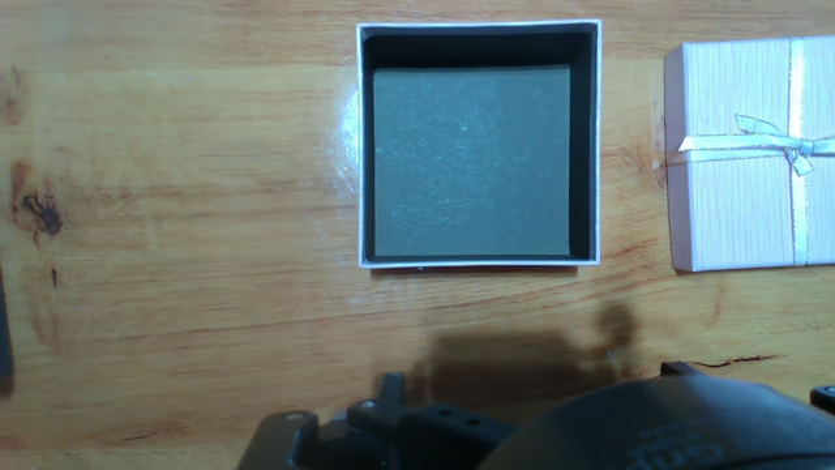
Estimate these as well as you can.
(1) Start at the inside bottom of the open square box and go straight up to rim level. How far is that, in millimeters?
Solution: 68
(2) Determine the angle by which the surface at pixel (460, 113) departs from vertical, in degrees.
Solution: 89
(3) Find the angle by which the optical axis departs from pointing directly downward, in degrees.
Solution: 1
